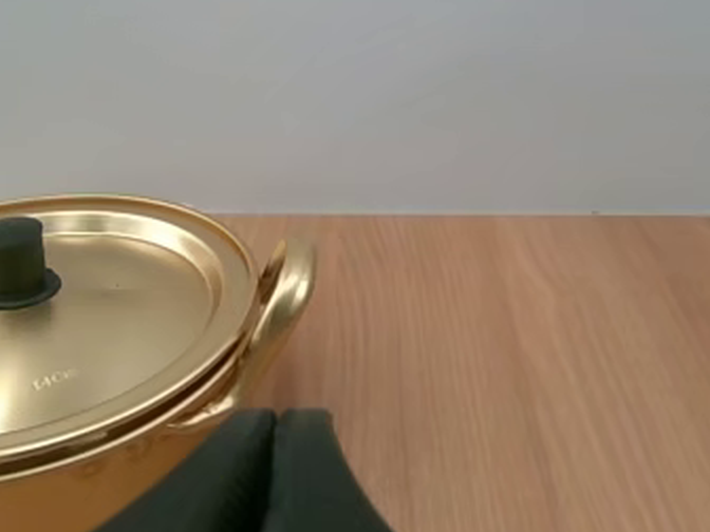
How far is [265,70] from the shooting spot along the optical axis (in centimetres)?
46.3

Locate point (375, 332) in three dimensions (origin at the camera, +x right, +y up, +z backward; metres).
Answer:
(0.010, -0.032, -0.398)

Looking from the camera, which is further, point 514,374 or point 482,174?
point 482,174

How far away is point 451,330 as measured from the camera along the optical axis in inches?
15.70

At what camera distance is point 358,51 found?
0.45 meters

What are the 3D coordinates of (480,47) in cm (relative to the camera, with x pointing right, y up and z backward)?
(7.0, 12.1, -45.0)

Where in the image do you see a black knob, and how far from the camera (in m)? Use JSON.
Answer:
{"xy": [13, 260], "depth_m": 0.274}

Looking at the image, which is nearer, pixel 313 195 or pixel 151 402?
pixel 151 402

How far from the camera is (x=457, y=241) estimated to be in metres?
0.47

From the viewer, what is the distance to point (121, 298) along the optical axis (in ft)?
0.94

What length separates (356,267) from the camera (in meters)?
0.45

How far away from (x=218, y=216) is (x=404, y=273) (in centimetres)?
13.3

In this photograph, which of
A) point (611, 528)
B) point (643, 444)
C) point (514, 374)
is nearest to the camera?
point (611, 528)

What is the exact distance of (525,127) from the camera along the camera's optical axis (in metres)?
0.48

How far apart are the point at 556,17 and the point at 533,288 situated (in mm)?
148

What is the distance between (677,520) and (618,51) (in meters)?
0.26

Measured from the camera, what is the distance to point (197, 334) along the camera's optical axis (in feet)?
0.88

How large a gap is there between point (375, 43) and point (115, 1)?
143 mm
